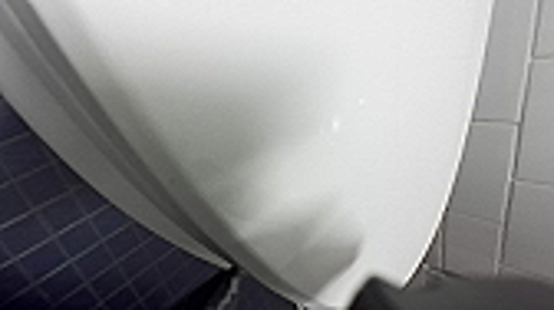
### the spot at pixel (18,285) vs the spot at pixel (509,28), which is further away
spot at pixel (18,285)

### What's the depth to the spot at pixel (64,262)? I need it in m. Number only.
0.473

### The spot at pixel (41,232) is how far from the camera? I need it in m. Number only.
0.446

